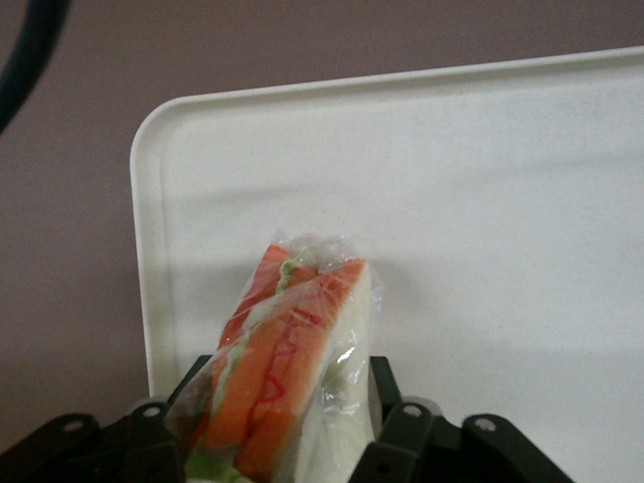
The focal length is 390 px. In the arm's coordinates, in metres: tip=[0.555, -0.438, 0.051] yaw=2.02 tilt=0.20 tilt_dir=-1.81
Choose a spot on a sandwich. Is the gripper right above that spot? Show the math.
Sandwich: pixel (292, 332)
Where the gripper would land: (295, 371)
Error right in the picture ≈ 0.002 m
Error up in the picture ≈ 0.021 m
Picture right, in the arm's axes = (cos(yaw), sin(yaw)) = (cos(2.02), sin(2.02)) = (-0.434, 0.901)
Picture up, in the arm's axes = (-sin(yaw), cos(yaw)) = (-0.901, -0.434)
Move = error right × picture right + error up × picture up = 0.002 × (-0.434, 0.901) + 0.021 × (-0.901, -0.434) = (-0.020, -0.007) m
New position = tip + move = (0.555, -0.438) + (-0.020, -0.007) = (0.535, -0.445) m
Distance to move = √((-0.020)² + (-0.007)²) = 0.021 m
Lined up (within 0.02 m)? 0.021 ≥ 0.02, so no
